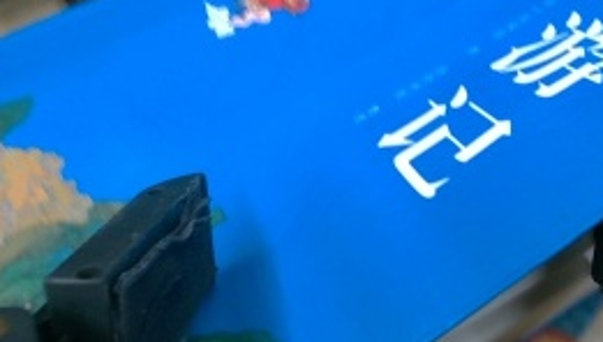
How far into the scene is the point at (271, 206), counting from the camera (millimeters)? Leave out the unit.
107
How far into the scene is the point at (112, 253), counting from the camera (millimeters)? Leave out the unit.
70
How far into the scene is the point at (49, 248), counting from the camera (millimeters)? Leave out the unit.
114
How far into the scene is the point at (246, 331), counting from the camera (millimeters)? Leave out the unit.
88
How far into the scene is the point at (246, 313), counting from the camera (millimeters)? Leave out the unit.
90
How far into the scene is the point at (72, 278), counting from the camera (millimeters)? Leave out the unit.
65
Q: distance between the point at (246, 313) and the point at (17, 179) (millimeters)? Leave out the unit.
91
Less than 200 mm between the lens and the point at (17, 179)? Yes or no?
yes
